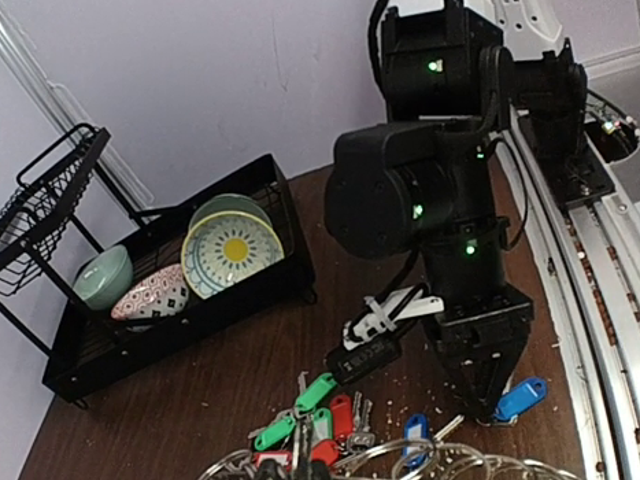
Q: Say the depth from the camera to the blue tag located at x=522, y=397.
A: Around 0.33 m.
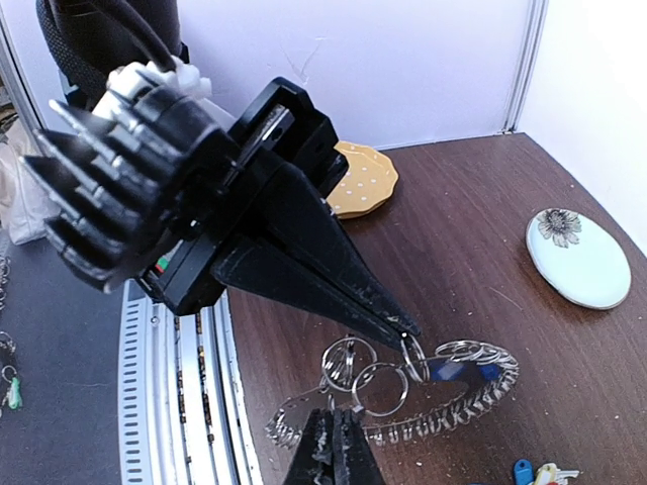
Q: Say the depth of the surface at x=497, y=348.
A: Around 0.36 m.
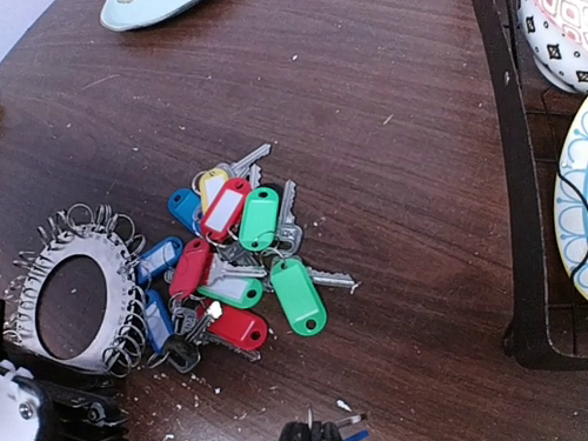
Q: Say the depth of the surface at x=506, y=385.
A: Around 0.18 m.
